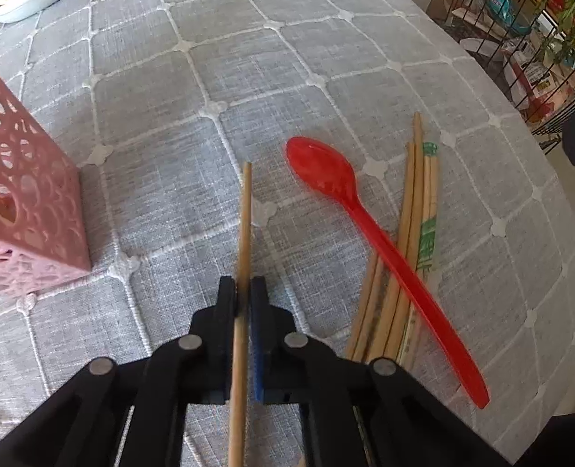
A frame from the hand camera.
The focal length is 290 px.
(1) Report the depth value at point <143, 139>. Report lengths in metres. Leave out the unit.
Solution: 0.141
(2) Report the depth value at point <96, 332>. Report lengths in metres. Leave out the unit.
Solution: 0.112
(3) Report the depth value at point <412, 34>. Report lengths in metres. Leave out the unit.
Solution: 0.200
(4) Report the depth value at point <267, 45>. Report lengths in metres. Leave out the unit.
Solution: 0.172
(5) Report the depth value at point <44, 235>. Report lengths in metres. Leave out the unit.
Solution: 0.084
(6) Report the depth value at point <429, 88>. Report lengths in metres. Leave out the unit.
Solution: 0.181
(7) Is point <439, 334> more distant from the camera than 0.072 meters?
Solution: yes
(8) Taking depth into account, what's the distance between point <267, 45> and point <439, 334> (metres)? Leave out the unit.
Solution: 0.208
